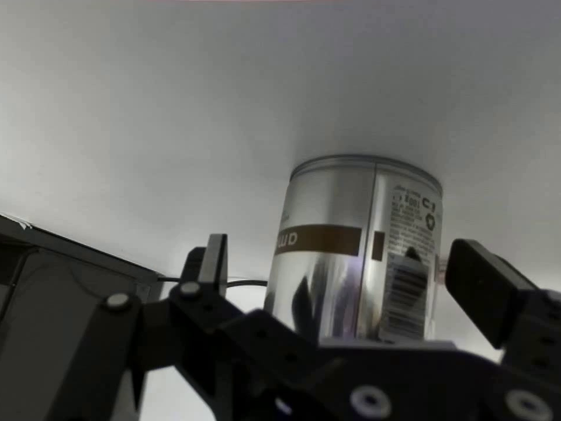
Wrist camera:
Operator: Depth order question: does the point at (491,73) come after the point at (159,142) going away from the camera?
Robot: no
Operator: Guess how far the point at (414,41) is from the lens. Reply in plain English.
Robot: Maybe 10.9 cm.
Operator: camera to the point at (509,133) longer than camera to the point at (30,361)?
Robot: no
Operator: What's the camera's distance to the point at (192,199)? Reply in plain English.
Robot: Around 27.3 cm.
